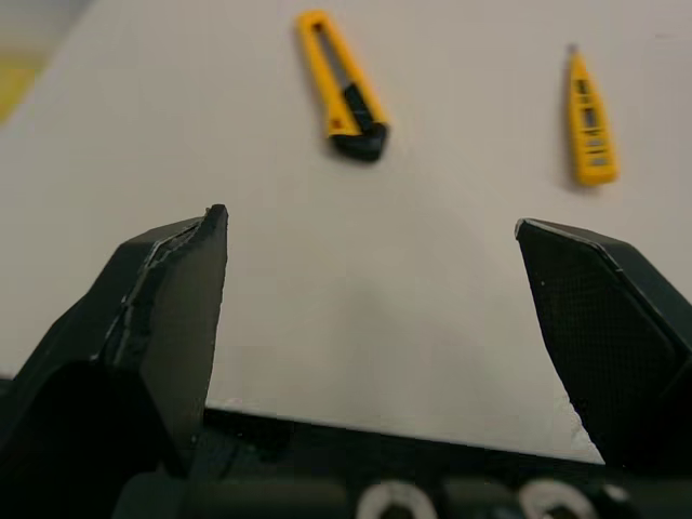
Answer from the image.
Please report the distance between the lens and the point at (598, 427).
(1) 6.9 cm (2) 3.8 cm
(1) 6.9 cm
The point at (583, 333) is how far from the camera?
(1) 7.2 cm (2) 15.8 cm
(1) 7.2 cm
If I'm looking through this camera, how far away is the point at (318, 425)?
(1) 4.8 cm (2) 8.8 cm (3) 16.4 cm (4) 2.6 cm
(3) 16.4 cm
